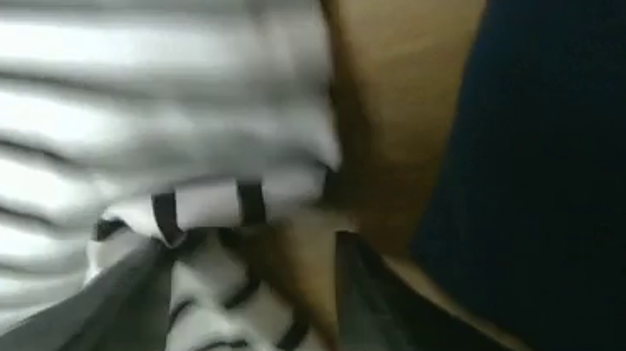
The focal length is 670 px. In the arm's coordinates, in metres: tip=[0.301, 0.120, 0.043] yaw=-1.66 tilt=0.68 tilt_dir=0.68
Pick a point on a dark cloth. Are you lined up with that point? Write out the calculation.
Dark cloth: pixel (616, 217)
Going straight down, the gripper lands at: (279, 226)
Gap right in the picture ≈ 0.071 m
Gap up in the picture ≈ 0.019 m
Picture right, in the arm's axes = (cos(yaw), sin(yaw)) = (cos(-1.66), sin(-1.66)) = (-0.089, -0.996)
Picture up, in the arm's axes = (-sin(yaw), cos(yaw)) = (0.996, -0.089)
Move = gap right · picture right + gap up · picture up = 0.071 · (-0.089, -0.996) + 0.019 · (0.996, -0.089) = (0.013, -0.072) m
New position = tip + move = (0.301, 0.120) + (0.013, -0.072) = (0.314, 0.048) m
Distance to move = √(0.013² + (-0.072)²) = 0.073 m
Lined up (within 0.02 m)? 0.073 ≥ 0.02, so no
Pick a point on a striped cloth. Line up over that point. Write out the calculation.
Striped cloth: pixel (31, 42)
Going straight down, the gripper lands at: (279, 226)
Gap right in the picture ≈ -0.062 m
Gap up in the picture ≈ 0.041 m
Picture right, in the arm's axes = (cos(yaw), sin(yaw)) = (cos(-1.66), sin(-1.66)) = (-0.089, -0.996)
Picture up, in the arm's axes = (-sin(yaw), cos(yaw)) = (0.996, -0.089)
Move = gap right · picture right + gap up · picture up = -0.062 · (-0.089, -0.996) + 0.041 · (0.996, -0.089) = (0.046, 0.058) m
New position = tip + move = (0.301, 0.120) + (0.046, 0.058) = (0.347, 0.178) m
Distance to move = √(0.046² + 0.058²) = 0.074 m
Lined up already (within 0.02 m)? 0.074 ≥ 0.02, so no
